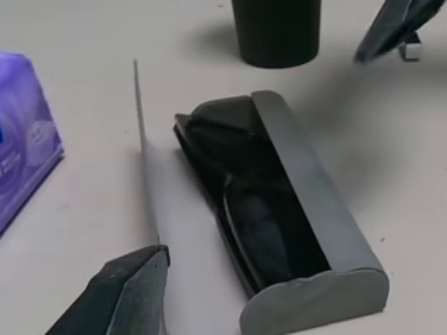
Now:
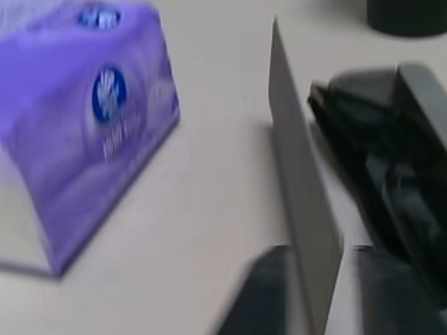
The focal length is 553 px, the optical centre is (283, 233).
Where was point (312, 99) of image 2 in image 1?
[176, 128]
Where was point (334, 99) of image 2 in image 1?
[190, 127]
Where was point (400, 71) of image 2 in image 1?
[252, 99]
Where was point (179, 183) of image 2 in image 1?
[60, 211]
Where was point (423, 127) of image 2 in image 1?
[267, 145]
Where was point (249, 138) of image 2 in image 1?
[126, 167]
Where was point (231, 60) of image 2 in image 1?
[114, 98]
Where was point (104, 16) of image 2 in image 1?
out of view
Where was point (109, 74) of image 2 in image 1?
out of view
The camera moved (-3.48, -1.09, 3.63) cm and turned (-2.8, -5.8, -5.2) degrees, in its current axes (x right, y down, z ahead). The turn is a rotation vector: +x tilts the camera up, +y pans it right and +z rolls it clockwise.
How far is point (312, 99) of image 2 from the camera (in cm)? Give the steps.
Match in image 1: (176, 128)
Lens distortion: small
Corrected for the turn = (176, 128) rotated by (2.8, 5.8, 5.2) degrees = (243, 95)
Parallax in x = 243 - 312 = -69 px
Pixels from centre = 243 - 283 = -40 px
Depth = (focal length * move right - pixels from centre * move ahead) / parallax = (553 * (-3.48) - (-40) * 3.63) / (-69) = (-1924.44 - (-145.2)) / (-69) = -1779.24 / (-69) = 25.8 cm
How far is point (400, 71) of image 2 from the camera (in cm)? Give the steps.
Match in image 1: (252, 99)
Lens distortion: small
Corrected for the turn = (252, 99) rotated by (2.8, 5.8, 5.2) degrees = (322, 70)
Parallax in x = 322 - 400 = -78 px
Pixels from centre = 322 - 283 = 39 px
Depth = (focal length * move right - pixels from centre * move ahead) / parallax = (553 * (-3.48) - 39 * 3.63) / (-78) = (-1924.44 - 141.57) / (-78) = -2066.01 / (-78) = 26.5 cm
